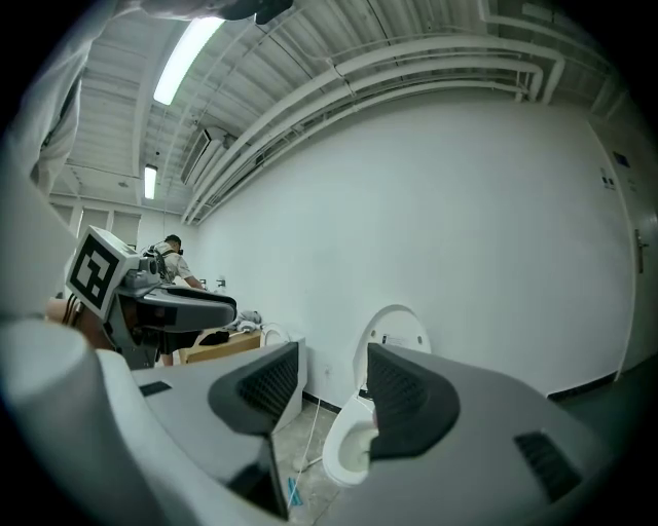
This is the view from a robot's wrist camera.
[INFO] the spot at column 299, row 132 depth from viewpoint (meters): 1.28
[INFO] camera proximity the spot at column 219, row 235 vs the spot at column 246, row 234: spot at column 246, row 234
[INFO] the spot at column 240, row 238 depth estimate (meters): 1.96
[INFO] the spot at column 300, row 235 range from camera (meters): 1.34
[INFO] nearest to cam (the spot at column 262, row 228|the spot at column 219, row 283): spot at column 262, row 228
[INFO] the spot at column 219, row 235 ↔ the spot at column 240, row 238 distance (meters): 0.90
